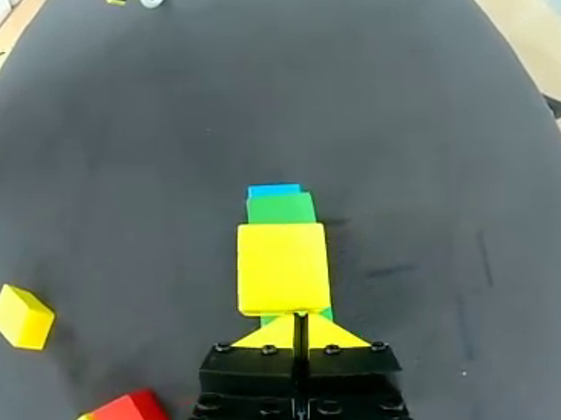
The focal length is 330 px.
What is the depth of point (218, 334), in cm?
16.7
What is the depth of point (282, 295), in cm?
10.1
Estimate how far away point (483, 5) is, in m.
1.949
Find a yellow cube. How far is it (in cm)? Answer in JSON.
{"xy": [281, 255], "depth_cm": 10.5}
